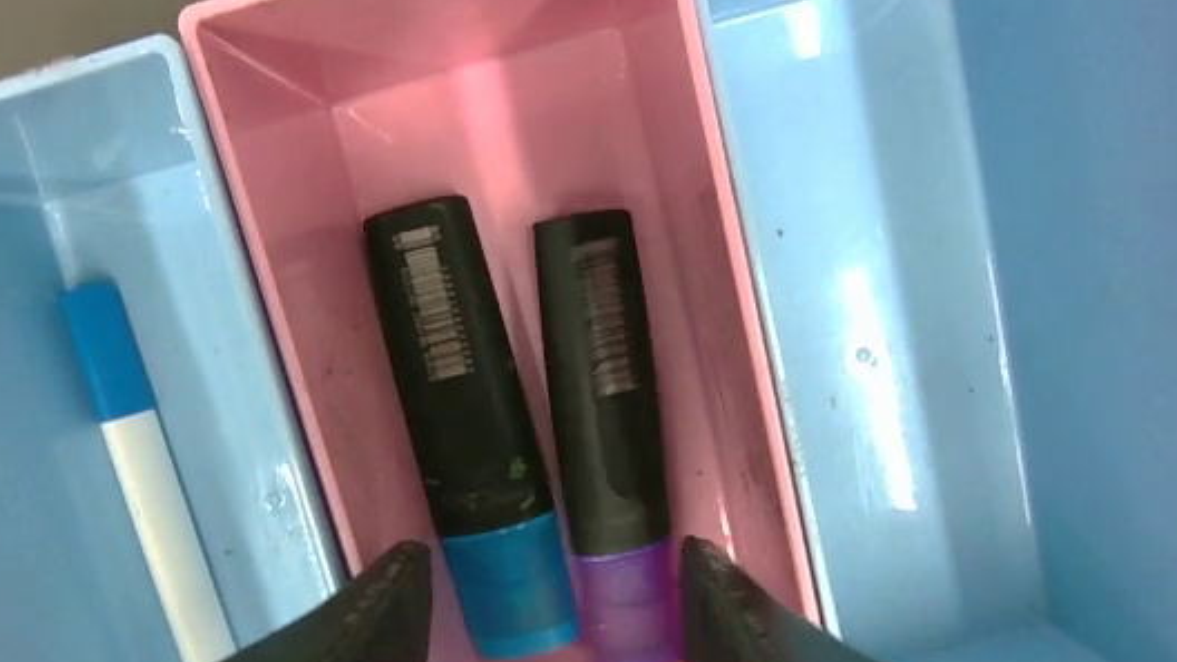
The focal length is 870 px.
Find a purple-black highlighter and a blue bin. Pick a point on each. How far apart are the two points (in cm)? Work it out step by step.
Purple-black highlighter: pixel (587, 257), depth ≈ 18.8 cm
Blue bin: pixel (973, 121), depth ≈ 19.3 cm
Difference in the image plane ≈ 9.3 cm
Depth difference = 19.3 - 18.8 = 0.5 cm
Straight-line distance = √(difference in the image plane² + depth difference²) = √(9.3² + 0.5²) = 9.3 cm
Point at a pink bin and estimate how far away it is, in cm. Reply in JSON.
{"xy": [507, 61], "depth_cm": 19.0}
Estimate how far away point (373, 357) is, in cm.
18.2
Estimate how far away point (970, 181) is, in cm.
19.7
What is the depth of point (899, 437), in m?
0.207
